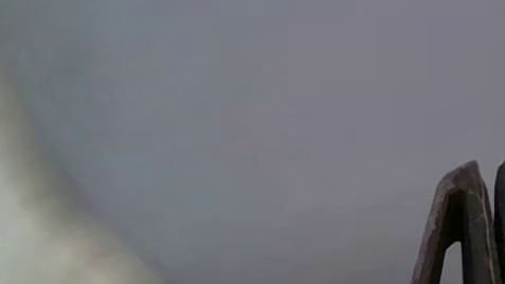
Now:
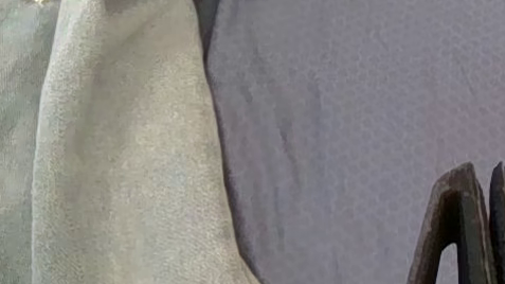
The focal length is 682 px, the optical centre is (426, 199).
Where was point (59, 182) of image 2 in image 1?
out of view
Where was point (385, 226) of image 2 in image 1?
[187, 153]
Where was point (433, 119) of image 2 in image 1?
[206, 42]
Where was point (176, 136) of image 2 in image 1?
out of view
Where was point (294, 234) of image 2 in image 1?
[104, 179]
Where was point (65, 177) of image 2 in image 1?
out of view
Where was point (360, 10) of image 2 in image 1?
out of view
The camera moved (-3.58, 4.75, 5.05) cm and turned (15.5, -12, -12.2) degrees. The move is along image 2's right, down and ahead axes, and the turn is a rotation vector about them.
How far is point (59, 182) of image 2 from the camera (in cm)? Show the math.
In image 1: out of view, so can't triangulate
Estimated depth: about 34.5 cm
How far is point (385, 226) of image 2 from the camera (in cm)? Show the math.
In image 1: (187, 153)
Lens distortion: small
With the camera's turn undone = (187, 153) rotated by (-15.5, 12, 12.2) degrees = (332, 303)
Shift in y = 303 - 226 = 77 px
Pixels from centre = 303 - 199 = 104 px
Depth = (focal length * move down - pixels from centre * move ahead) / shift = (682 * 4.75 - 104 * 5.05) / 77 = (3239.5 - 525.2) / 77 = 2714.3 / 77 = 35.3 cm
